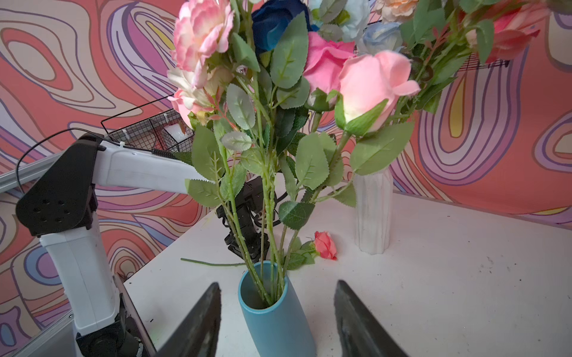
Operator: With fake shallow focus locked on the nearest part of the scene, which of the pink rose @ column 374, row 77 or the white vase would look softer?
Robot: the white vase
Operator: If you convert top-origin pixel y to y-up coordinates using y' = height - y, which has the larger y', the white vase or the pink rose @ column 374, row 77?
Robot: the pink rose
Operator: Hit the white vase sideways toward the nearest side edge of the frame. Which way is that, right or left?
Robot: right
